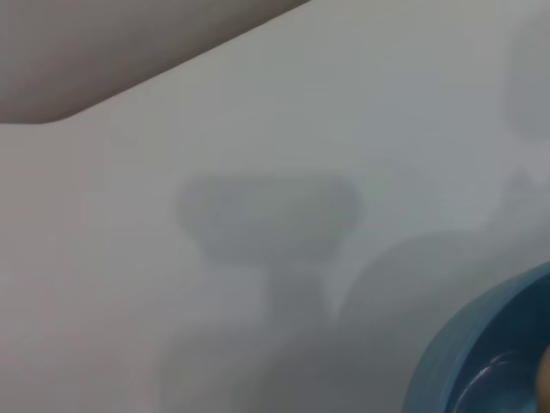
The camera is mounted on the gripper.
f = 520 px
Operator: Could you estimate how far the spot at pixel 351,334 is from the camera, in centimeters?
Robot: 28.2 cm.
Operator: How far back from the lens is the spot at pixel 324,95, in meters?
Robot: 0.345 m.
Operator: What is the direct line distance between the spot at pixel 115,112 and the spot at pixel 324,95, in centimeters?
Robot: 13.9 cm.
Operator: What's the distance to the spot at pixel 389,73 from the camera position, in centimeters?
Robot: 34.8 cm.
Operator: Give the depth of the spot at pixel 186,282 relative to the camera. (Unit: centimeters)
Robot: 30.1 cm.
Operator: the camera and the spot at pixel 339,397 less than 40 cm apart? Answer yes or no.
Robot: Yes.
